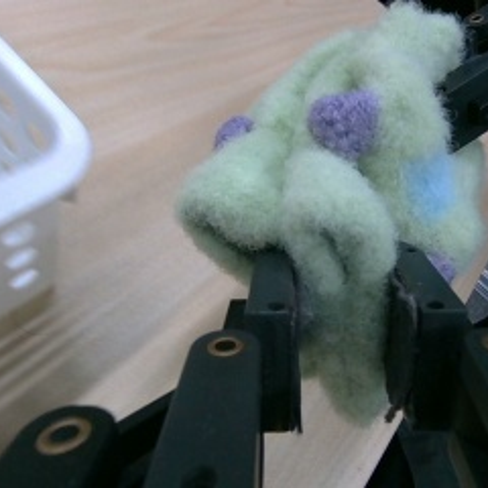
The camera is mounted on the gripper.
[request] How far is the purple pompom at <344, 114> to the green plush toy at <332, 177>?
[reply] The distance of the purple pompom at <344, 114> from the green plush toy at <332, 177> is about 0.6 in.
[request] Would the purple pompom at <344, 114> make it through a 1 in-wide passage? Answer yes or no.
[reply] yes
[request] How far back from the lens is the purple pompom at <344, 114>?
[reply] Looking through the camera, the purple pompom at <344, 114> is about 3.6 in away.
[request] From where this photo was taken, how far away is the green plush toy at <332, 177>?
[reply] The picture puts the green plush toy at <332, 177> at a depth of 3.5 in.
